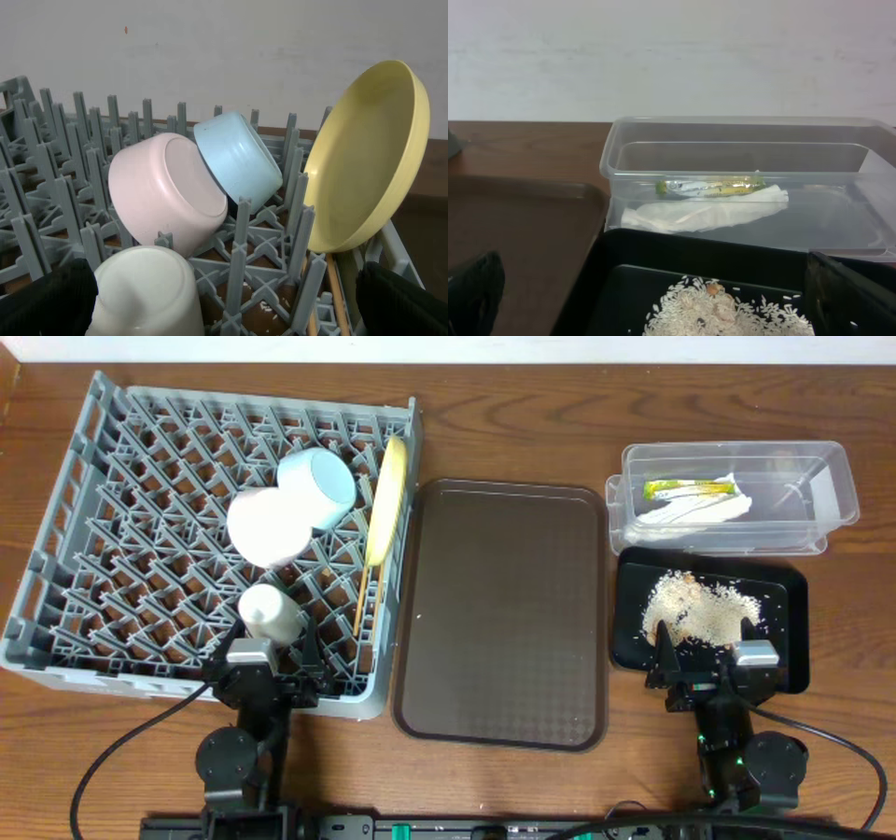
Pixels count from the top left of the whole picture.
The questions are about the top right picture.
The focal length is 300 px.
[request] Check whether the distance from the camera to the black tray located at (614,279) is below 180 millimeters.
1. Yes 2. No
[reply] 2. No
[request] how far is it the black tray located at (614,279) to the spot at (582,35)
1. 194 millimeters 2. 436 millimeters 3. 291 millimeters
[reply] 2. 436 millimeters
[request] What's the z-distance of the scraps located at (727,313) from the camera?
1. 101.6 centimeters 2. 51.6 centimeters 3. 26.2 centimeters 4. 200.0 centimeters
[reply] 3. 26.2 centimeters
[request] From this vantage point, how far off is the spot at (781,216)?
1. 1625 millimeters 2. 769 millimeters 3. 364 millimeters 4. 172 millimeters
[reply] 3. 364 millimeters
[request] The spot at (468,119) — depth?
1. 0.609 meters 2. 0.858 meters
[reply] 1. 0.609 meters
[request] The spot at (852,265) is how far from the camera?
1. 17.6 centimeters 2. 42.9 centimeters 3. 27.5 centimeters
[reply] 3. 27.5 centimeters
